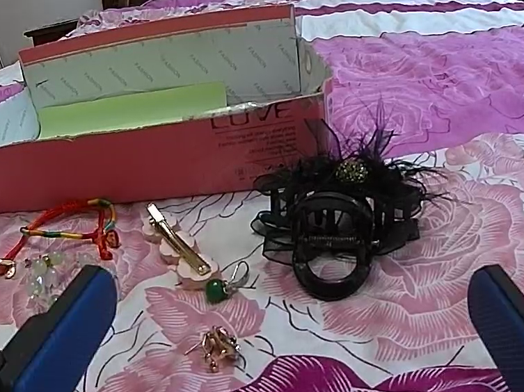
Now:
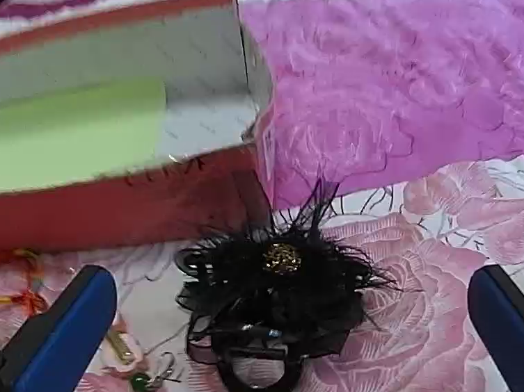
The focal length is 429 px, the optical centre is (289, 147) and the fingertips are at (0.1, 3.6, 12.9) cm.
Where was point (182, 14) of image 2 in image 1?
[246, 24]
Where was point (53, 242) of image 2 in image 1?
[126, 194]
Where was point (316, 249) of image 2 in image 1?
[379, 164]
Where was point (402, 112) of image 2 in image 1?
[438, 104]
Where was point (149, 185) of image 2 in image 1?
[230, 128]
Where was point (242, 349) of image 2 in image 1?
[318, 241]
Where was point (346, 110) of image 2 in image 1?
[391, 103]
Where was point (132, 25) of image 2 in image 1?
[201, 31]
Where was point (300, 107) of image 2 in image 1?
[350, 103]
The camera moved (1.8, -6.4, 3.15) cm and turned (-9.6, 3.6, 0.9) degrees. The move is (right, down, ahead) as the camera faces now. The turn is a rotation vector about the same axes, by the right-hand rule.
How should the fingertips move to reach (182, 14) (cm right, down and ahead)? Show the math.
Match in image 1: (246, 24)
Lens distortion: small
Without the rotation = (246, 24) rotated by (9.6, -3.6, -0.9) degrees = (212, -59)
Shift in y = -59 − 14 = -73 px
Pixels from centre = -59 − 147 = -206 px
Depth = (focal length × move down − pixels from centre × move ahead) ÷ shift = (429 × (-6.4) − (-206) × 3.15) ÷ (-73) = (-2745.6 − (-648.9)) ÷ (-73) = -2096.7 ÷ (-73) = 28.7 cm
Right of the camera ≈ -7.6 cm
Down from the camera ≈ -9.5 cm
Offset = (right, down, depth) − fingertips = (-7.6, -9.5, 28.7) − (0.1, 3.6, 12.9) = (-7.7, -13.1, 15.8) cm
Between the fingers? no
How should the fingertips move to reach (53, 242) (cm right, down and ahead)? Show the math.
Match in image 1: (126, 194)
Lens distortion: too large to triangulate
Depth by eye ≈ 20.0 cm
Right of the camera ≈ -12.6 cm
Down from the camera ≈ 5.1 cm
Offset = (right, down, depth) − fingertips = (-12.6, 5.1, 20.0) − (0.1, 3.6, 12.9) = (-12.7, 1.5, 7.1) cm
Between the fingers? no
